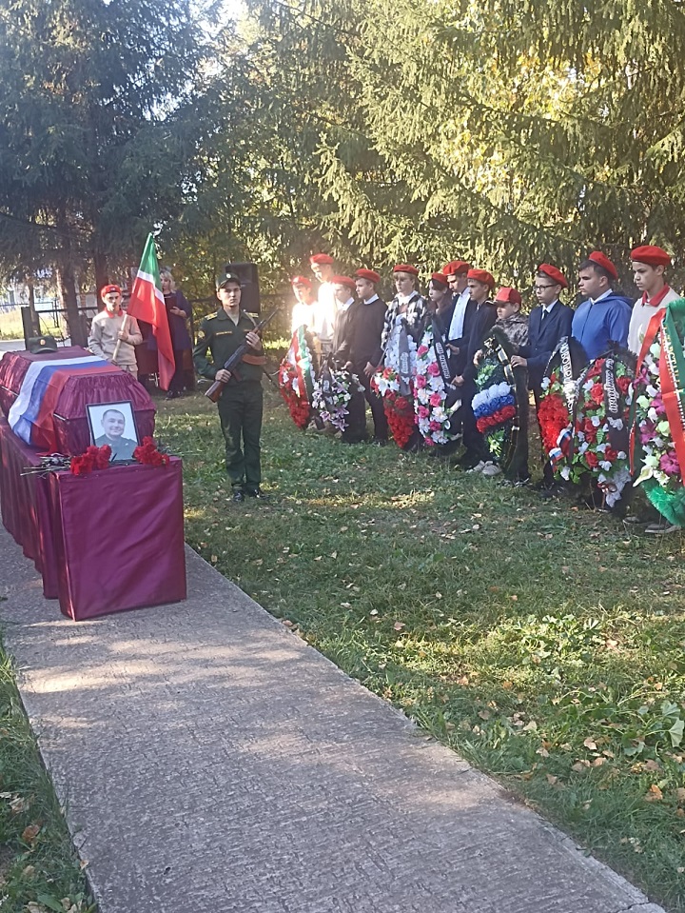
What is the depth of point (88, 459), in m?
5.11
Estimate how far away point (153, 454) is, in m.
5.27
